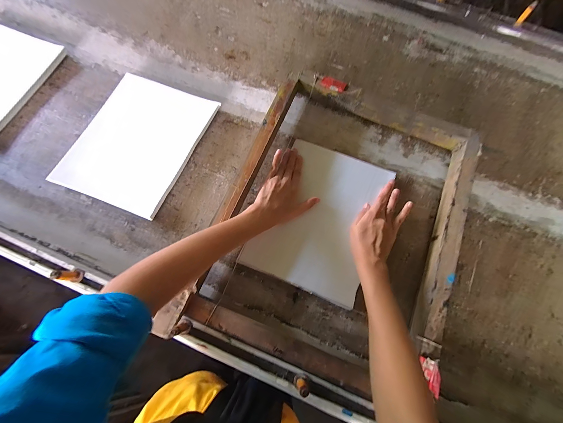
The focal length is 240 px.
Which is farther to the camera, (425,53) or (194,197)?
(425,53)

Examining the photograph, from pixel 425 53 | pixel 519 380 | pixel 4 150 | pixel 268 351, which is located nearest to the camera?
pixel 268 351

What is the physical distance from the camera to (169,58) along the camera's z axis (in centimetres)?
55.3

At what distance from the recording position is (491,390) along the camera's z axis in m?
0.389

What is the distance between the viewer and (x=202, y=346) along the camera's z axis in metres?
0.362

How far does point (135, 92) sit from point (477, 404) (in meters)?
0.843

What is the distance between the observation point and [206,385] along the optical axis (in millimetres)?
423

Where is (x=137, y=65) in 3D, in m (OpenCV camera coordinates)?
(-0.324, -0.327, 0.542)

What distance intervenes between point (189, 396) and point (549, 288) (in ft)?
2.160

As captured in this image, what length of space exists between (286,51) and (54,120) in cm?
52.2

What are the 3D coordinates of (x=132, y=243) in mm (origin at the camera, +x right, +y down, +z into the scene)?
(-269, 58, 435)

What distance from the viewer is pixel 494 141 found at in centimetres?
53.3

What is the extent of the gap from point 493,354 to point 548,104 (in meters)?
0.571

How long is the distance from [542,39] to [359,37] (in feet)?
1.434

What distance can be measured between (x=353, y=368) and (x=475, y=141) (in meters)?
0.462

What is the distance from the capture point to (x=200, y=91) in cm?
53.6

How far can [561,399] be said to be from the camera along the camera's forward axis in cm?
38.7

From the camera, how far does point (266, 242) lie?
44.2 centimetres

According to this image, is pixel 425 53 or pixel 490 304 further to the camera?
pixel 425 53

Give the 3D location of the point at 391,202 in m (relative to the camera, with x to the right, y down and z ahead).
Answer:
(0.205, -0.016, 0.450)

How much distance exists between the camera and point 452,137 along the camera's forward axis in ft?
1.560

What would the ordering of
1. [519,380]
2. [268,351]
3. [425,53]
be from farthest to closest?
[425,53] > [519,380] > [268,351]

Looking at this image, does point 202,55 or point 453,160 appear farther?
point 202,55
